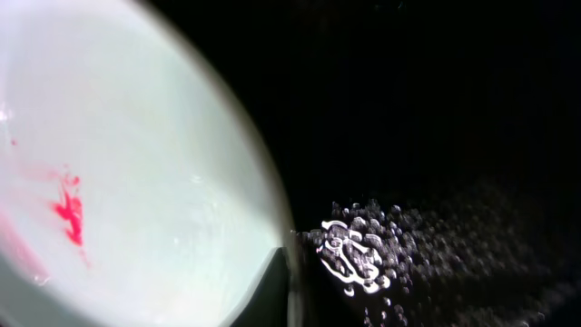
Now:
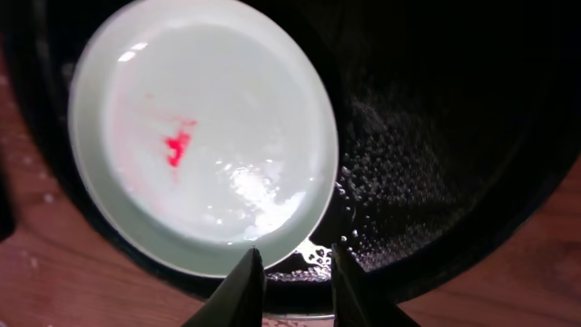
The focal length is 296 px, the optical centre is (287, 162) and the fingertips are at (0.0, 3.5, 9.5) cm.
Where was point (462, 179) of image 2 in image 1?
[559, 236]
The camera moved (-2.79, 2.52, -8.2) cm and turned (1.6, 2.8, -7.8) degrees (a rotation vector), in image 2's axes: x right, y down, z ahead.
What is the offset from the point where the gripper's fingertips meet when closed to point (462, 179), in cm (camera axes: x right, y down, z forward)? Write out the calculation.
In image 1: (559, 236)
Lens distortion: small
Without the rotation = (559, 236) rotated by (-1.6, -2.8, 7.8) degrees = (523, 276)
Shift in y = 276 − 179 = 97 px
Pixels from centre = 276 − 162 = 114 px
Depth = (focal length × move down − pixels from centre × move ahead) ÷ shift = (296 × 2.52 − 114 × (-8.2)) ÷ 97 = (745.92 − (-934.8)) ÷ 97 = 1680.72 ÷ 97 = 17.3 cm
Right of the camera = (x − centre x) × depth ÷ focal length = (462 − 287) × 17.3 ÷ 296 = 10.2 cm
Down from the camera = (y − centre y) × depth ÷ focal length = (179 − 162) × 17.3 ÷ 296 = 1.0 cm
From the fingertips = (right, down, depth) − fingertips = (10.2, 1.0, 17.3) − (0.0, 3.5, 9.5) = (10.2, -2.5, 7.8) cm
Would the fingertips close on that exact spot? no
